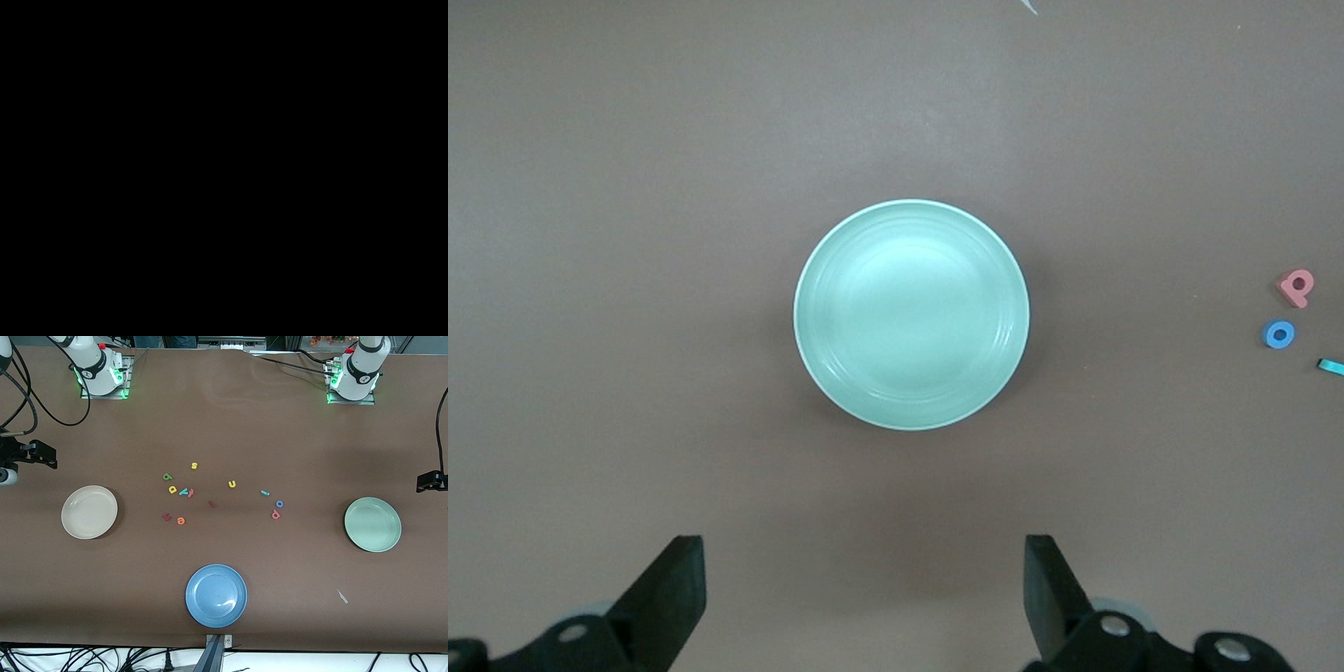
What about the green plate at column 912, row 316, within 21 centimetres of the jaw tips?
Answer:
Nope.
